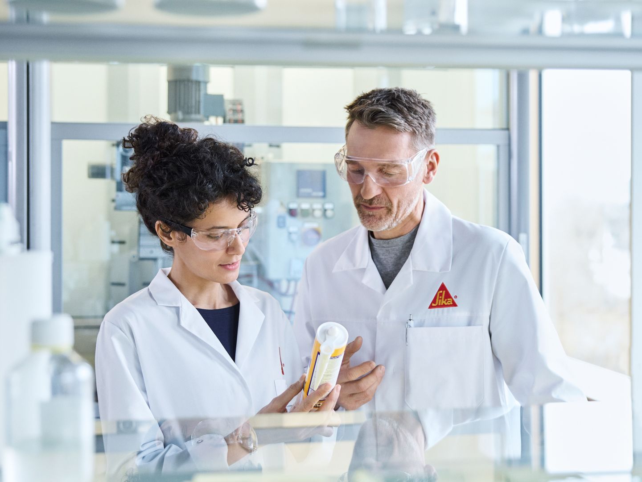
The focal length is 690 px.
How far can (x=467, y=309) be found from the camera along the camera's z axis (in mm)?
1738

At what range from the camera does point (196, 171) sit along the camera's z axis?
58.3 inches

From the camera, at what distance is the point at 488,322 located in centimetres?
173

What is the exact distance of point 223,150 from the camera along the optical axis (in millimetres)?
1557

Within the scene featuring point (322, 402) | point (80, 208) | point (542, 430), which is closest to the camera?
point (542, 430)

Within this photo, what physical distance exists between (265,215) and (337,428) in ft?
8.85

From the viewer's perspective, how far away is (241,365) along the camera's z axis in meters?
1.51

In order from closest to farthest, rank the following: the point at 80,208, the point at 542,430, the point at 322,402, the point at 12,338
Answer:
the point at 12,338, the point at 542,430, the point at 322,402, the point at 80,208

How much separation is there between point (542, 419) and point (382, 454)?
313 mm

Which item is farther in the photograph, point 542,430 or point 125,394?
point 125,394

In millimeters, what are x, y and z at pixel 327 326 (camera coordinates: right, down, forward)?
(13, 158, 1278)

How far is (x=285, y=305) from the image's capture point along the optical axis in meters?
3.60

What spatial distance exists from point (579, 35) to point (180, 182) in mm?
994

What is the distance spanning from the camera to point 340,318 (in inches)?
72.1

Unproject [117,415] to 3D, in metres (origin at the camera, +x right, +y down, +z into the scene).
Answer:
(-0.37, 0.32, 1.28)

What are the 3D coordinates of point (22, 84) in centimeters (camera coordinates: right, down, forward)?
(-141, -74, 334)

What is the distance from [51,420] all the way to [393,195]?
4.03ft

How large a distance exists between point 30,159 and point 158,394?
7.70 feet

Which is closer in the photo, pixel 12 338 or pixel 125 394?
pixel 12 338

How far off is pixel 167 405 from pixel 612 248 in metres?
2.83

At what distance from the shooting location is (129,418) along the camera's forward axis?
4.02ft

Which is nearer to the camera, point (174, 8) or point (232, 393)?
point (174, 8)

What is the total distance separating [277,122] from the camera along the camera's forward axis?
3608 mm
